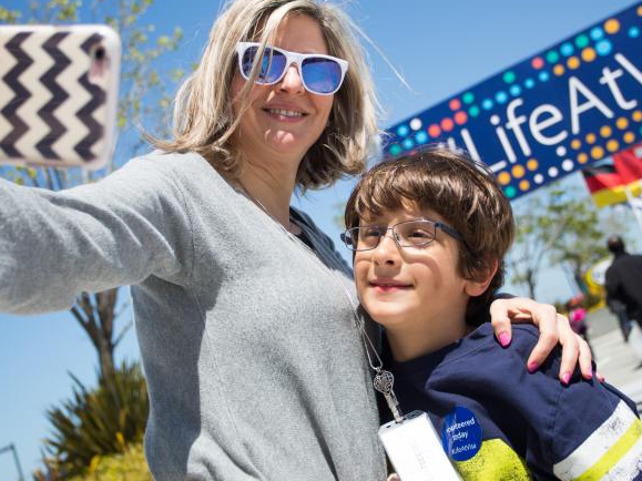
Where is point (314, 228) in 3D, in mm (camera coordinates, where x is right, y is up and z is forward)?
(-22, 40, 2118)

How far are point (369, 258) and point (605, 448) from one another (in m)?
0.75

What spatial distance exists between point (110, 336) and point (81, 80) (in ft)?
34.9

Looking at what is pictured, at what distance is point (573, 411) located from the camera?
1.54m

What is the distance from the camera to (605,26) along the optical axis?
23.5ft

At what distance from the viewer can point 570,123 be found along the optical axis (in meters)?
7.37

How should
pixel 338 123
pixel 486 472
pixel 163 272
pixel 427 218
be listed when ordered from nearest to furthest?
pixel 163 272
pixel 486 472
pixel 427 218
pixel 338 123

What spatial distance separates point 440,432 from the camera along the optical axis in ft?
5.53

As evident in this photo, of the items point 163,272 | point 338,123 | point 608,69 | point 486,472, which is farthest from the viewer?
point 608,69

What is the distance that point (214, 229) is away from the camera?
4.69 ft

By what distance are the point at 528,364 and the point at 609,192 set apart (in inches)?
674

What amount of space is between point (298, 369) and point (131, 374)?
7.26m

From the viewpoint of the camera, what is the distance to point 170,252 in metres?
1.28

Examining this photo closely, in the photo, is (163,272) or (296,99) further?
(296,99)

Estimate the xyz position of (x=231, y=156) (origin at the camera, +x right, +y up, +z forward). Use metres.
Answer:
(-0.24, 0.22, 1.71)

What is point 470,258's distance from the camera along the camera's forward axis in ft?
6.53

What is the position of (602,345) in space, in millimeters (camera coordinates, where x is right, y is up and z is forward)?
(8542, -3155, 19771)

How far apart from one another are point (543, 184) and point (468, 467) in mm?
6361

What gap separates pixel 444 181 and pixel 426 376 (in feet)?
1.97

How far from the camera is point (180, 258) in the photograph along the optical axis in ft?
4.49

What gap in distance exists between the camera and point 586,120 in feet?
24.0

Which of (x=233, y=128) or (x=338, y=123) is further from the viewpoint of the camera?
(x=338, y=123)

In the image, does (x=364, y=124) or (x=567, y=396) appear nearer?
(x=567, y=396)
